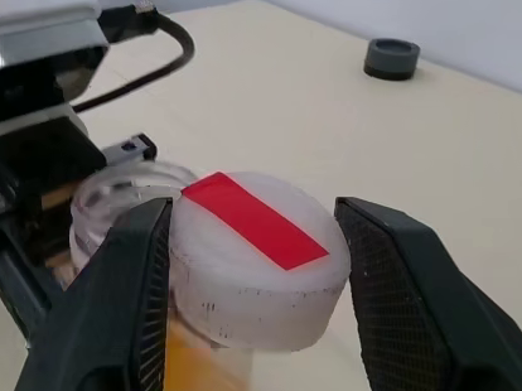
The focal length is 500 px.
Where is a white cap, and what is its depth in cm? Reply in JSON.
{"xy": [237, 295], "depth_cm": 8.4}
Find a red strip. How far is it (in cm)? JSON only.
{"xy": [259, 223], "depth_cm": 9.5}
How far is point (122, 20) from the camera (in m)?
0.171
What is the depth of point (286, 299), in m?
0.083
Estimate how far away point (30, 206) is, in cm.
16.3
